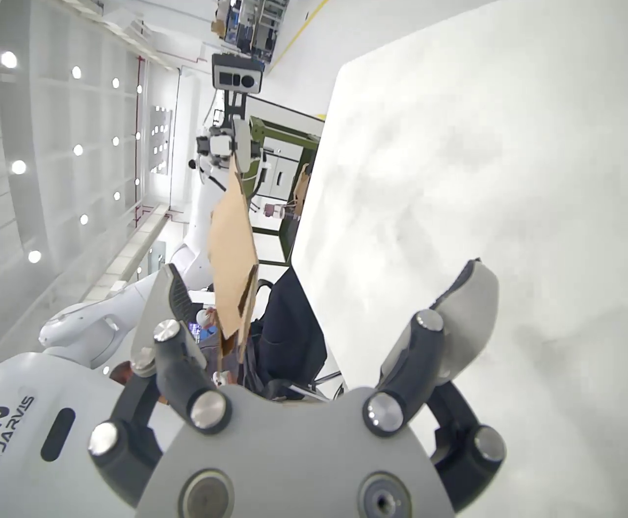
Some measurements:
Operator: Tell me the depth offset from the carton seen at (230, 255) to the point at (96, 385). Answer in centimeters. Digits only.
Robot: 13.9
Operator: How far back from the lens is the point at (277, 188) (centimeters)? Digits only.
Robot: 159.1
Operator: Say whether the point at (499, 148) is located less than 34 cm from the camera that shot this. Yes or no?
Robot: Yes.
Operator: Could you check which is nearer to the camera, the point at (301, 58) or the point at (390, 216)?
Robot: point at (390, 216)
Operator: Give an estimate of the distance between the carton seen at (230, 255) and the point at (508, 270). Answer in centimeters. Digits only.
Robot: 26.3
Operator: What is the depth value of the point at (508, 270) (centimeters)? Digits only.
Robot: 20.6
Operator: what is distance of the point at (240, 81) to the camera
Answer in centimeters. Digits only.
Robot: 30.8
